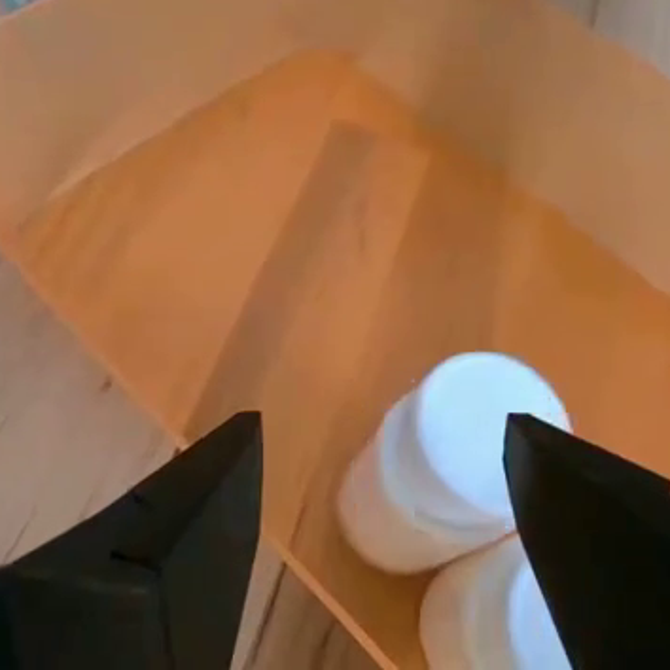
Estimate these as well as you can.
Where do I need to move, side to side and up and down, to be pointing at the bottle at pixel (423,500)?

8mm to the right and 21mm down.

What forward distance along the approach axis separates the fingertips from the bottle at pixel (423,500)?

11mm.

